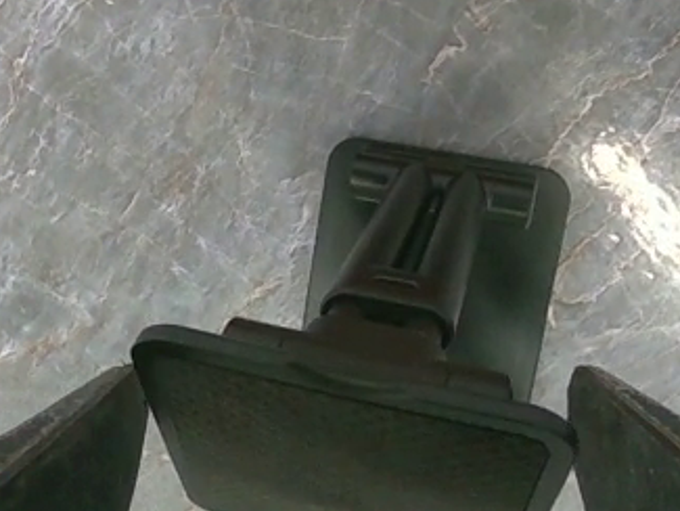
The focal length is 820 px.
1. Let me check the distance from the spot at (x=235, y=275) to the spot at (x=358, y=264). (in centimetres) Leave out the unit.
10.4
2. Say which is nearer to the lens: the spot at (x=473, y=200) or the spot at (x=36, y=382).
spot at (x=473, y=200)
3. Find how much deeper the spot at (x=383, y=283) is than the spot at (x=304, y=442) in this image. (in centimetres) Leave out the unit.
2.2
